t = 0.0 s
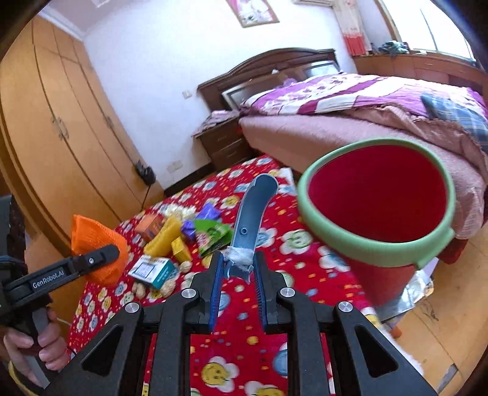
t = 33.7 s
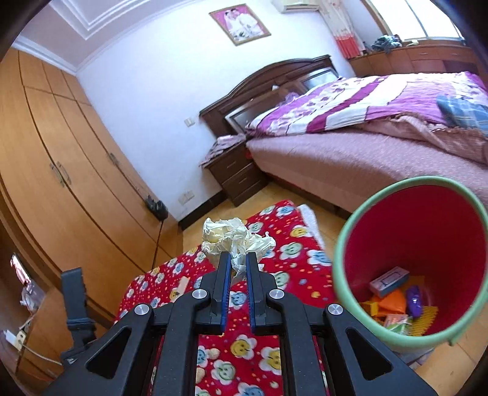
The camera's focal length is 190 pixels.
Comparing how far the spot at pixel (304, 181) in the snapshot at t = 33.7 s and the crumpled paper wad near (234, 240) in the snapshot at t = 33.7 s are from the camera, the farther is the spot at pixel (304, 181) in the snapshot at t = 33.7 s.
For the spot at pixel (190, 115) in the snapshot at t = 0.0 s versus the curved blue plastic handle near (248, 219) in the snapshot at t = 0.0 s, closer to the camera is the curved blue plastic handle near (248, 219) in the snapshot at t = 0.0 s.
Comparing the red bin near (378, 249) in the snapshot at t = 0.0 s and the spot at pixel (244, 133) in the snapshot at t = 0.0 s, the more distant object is the spot at pixel (244, 133) in the snapshot at t = 0.0 s.
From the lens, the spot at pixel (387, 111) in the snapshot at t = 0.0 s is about 0.48 m away.
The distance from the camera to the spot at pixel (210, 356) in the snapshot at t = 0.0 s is 0.14 m.
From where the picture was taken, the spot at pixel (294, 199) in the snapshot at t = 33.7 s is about 1.42 m away.
